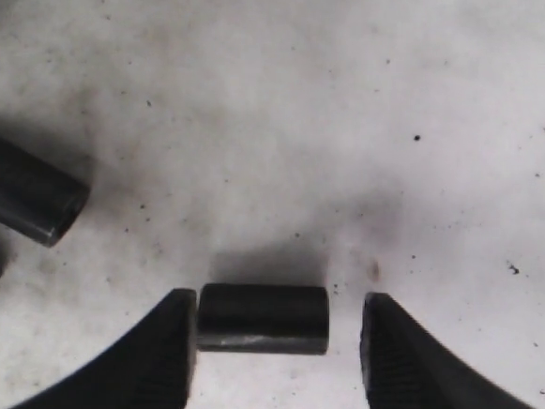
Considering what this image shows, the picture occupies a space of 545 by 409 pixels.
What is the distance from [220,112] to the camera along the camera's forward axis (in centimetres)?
11.6

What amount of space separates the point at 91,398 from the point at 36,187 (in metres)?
0.061

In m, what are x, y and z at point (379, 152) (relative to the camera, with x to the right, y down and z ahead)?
(0.028, -0.013, 0.119)

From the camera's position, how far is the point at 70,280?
134 mm

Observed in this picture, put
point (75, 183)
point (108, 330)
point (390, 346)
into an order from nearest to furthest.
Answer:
point (390, 346)
point (75, 183)
point (108, 330)

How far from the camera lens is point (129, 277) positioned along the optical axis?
0.133 m

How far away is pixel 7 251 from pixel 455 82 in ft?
0.418

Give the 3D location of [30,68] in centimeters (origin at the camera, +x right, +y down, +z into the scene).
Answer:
(-5.9, -3.3, 11.3)

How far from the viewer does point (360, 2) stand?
10.7 cm

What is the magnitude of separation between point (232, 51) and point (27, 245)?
0.078 metres

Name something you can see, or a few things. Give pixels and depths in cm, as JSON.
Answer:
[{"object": "short black sleeve", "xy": [263, 318], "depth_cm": 12.1}]

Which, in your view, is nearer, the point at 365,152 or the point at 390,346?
the point at 390,346

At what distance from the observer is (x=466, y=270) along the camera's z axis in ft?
0.431

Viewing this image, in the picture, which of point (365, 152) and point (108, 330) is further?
point (108, 330)

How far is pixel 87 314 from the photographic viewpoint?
0.138 metres

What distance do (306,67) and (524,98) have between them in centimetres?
5.4

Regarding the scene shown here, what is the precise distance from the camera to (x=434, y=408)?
7.3 cm

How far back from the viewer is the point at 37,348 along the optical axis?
0.466 feet
